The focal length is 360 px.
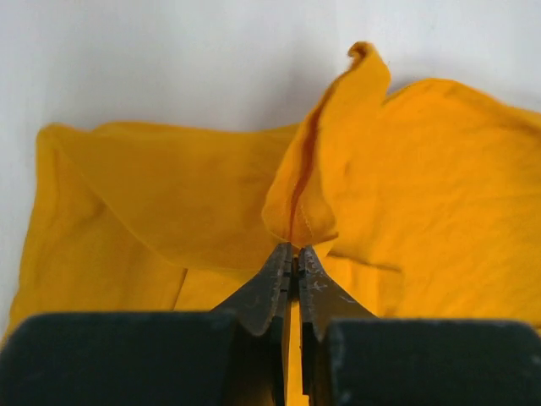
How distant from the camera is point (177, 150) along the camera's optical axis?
0.796 feet

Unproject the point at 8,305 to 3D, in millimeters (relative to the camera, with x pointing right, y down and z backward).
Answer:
(-159, 63, -233)

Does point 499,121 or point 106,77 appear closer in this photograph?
point 106,77

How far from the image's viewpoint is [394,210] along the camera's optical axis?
0.27 metres

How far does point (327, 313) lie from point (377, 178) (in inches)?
8.01

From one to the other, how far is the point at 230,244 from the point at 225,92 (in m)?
0.10

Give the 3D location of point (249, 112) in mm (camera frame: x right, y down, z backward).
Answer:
(-15, -64, -256)

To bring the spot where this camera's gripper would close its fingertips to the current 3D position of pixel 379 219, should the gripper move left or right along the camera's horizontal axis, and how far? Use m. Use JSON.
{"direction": "right", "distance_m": 0.072}

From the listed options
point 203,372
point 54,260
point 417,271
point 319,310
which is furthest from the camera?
point 417,271

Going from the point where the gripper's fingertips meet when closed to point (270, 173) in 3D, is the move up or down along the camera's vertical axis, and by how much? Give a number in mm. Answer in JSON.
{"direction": "up", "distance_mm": 38}

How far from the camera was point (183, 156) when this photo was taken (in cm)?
24.3

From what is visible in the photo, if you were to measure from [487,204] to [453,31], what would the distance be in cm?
14.0

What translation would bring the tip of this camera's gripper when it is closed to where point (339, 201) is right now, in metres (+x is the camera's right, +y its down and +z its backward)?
(0.041, -0.019, -0.112)

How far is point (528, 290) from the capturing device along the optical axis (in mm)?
282

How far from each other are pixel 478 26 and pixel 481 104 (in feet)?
0.23

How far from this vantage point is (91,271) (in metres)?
0.24

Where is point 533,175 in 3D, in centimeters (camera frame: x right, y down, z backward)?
(21.7, -2.3, -28.4)

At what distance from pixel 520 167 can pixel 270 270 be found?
269 mm

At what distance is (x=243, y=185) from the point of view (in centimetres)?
24.9

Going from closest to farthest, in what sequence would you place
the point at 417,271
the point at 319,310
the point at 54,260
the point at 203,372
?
the point at 203,372 → the point at 319,310 → the point at 54,260 → the point at 417,271

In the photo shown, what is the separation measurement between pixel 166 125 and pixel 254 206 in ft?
0.26

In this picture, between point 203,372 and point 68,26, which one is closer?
point 203,372

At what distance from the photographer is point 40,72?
238 millimetres

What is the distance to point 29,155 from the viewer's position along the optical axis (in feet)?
0.78

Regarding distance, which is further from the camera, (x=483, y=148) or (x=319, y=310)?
(x=483, y=148)

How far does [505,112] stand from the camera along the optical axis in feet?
0.90

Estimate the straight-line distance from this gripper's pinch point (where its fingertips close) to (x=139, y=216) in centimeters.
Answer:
12.6
